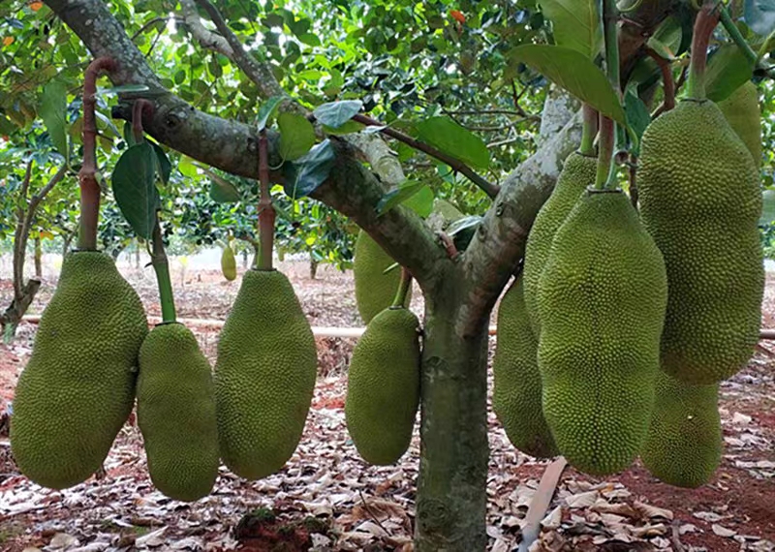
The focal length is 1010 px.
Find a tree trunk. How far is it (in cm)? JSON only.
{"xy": [453, 436], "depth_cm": 200.7}
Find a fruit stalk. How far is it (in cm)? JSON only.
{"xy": [90, 158], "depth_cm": 158.2}
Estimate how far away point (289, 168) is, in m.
1.764
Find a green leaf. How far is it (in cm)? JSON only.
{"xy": [573, 76], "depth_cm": 123.5}
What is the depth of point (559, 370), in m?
1.290
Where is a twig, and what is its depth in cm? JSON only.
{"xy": [432, 152], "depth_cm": 182.6}
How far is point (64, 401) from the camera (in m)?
1.535
